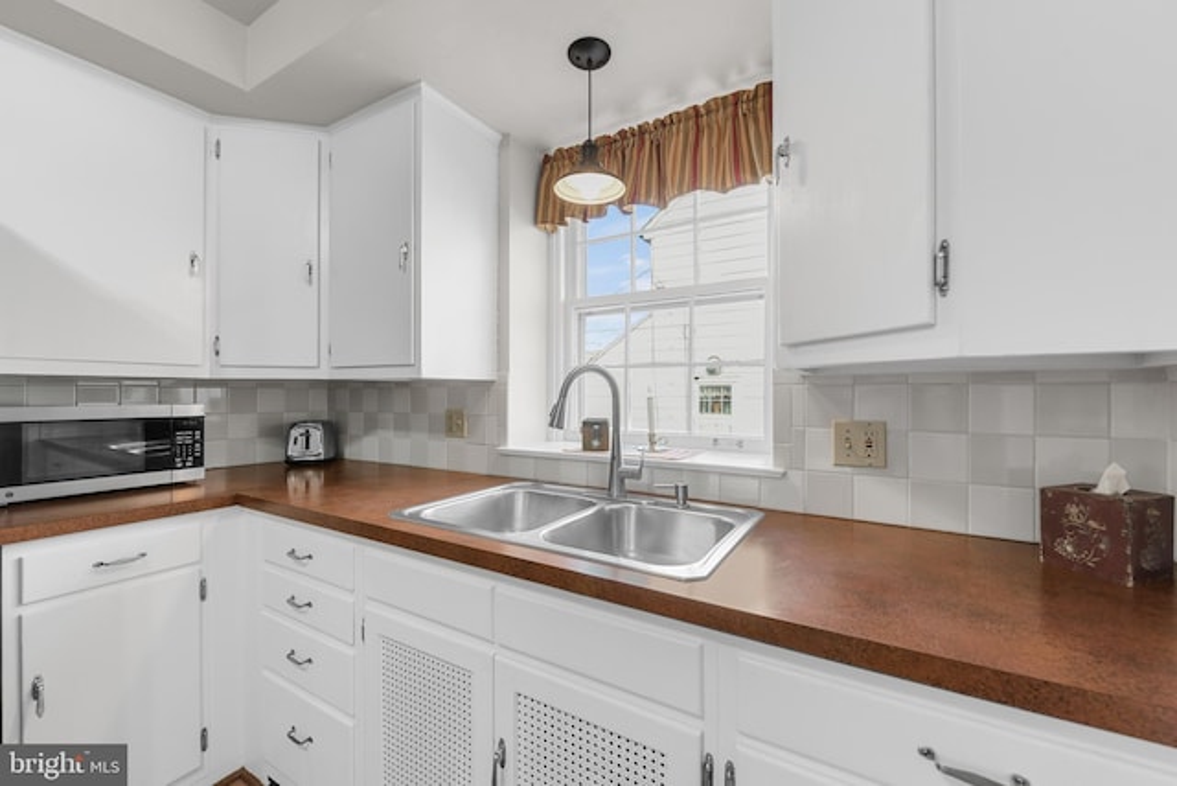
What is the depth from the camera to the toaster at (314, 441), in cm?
229.9
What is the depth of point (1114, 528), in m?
0.92
